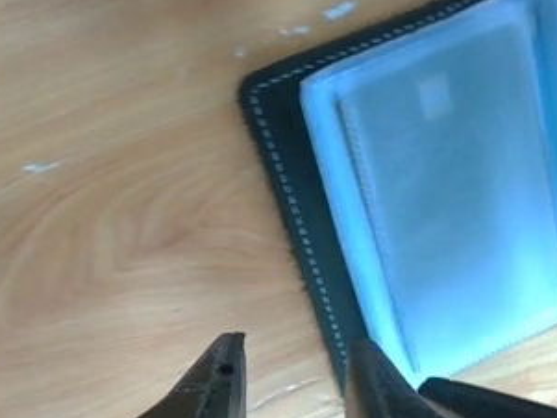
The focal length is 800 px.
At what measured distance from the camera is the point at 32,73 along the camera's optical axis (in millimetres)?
173

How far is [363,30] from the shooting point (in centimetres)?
19.6

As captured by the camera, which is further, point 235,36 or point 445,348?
point 445,348

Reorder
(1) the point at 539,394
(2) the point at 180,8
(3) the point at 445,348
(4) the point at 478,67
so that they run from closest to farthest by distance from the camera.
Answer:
(2) the point at 180,8 < (4) the point at 478,67 < (3) the point at 445,348 < (1) the point at 539,394

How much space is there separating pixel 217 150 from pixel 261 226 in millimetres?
23

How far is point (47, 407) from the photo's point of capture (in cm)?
19.3

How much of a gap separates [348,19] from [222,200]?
0.176 feet

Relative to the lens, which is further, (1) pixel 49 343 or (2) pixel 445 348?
(2) pixel 445 348

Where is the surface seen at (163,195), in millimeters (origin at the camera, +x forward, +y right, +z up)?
(191, -27, 3)

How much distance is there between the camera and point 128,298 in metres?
0.194

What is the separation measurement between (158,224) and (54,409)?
0.052m

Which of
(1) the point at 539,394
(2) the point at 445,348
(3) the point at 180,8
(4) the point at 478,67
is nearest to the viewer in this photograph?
(3) the point at 180,8

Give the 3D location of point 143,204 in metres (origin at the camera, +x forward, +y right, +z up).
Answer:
(0.190, -0.032, 0.001)

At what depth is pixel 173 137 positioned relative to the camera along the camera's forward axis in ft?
0.617

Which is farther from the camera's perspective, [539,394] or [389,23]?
[539,394]

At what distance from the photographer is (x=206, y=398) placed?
0.107 m

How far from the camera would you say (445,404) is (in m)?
0.179

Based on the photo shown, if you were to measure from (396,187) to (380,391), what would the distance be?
0.101 meters

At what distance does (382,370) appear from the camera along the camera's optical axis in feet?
0.397

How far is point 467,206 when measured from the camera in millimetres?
215

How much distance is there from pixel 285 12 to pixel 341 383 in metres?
0.101

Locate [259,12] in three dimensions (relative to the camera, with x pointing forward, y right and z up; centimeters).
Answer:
(18.9, -0.4, 4.5)

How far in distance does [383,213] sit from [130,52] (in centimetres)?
7.4
